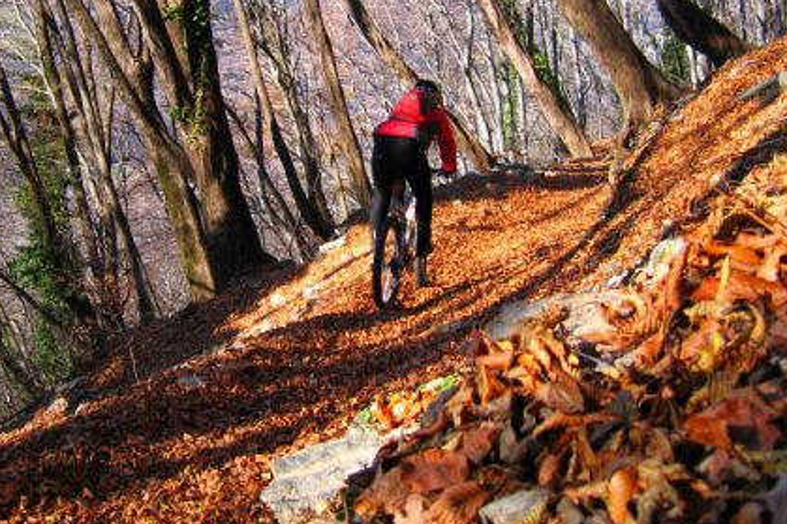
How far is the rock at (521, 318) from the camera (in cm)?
395.3
